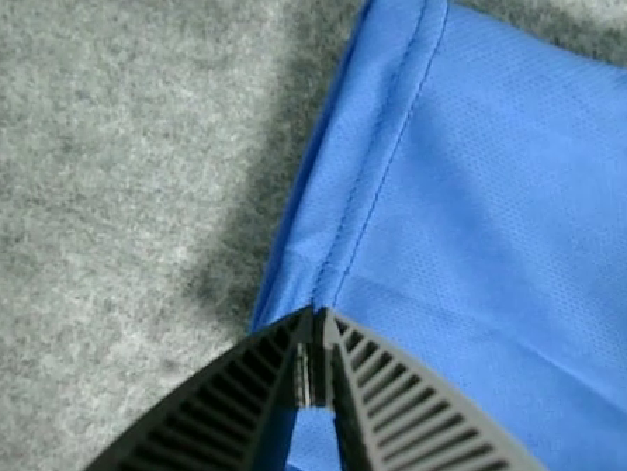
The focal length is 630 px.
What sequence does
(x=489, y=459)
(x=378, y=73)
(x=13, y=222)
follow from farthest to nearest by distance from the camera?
(x=13, y=222) → (x=378, y=73) → (x=489, y=459)

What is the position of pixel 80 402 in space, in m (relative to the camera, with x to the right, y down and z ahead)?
(-0.075, 0.054, 0.212)

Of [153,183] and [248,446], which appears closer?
[248,446]

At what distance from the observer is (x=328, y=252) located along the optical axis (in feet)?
0.609

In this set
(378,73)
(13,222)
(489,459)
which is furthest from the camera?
(13,222)

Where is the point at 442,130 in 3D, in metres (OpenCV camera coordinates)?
(0.036, -0.030, 0.178)

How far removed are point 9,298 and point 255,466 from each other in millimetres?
141

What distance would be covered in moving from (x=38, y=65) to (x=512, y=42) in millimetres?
133

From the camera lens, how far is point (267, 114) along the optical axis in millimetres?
187

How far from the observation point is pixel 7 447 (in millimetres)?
216

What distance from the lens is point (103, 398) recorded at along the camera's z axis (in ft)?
0.693

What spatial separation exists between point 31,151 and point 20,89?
18 mm

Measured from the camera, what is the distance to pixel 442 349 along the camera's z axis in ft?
0.640

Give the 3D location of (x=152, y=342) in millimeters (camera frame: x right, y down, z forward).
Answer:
(-51, 34, 206)

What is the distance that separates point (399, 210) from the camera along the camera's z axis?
0.185m

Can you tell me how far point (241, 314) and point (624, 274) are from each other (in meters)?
0.120

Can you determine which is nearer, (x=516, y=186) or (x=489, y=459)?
(x=489, y=459)

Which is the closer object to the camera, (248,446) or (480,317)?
(248,446)

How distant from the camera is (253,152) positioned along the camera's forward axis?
190mm

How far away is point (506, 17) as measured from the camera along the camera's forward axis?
17.9cm

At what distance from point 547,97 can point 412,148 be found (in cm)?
4.0

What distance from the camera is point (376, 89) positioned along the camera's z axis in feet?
0.576
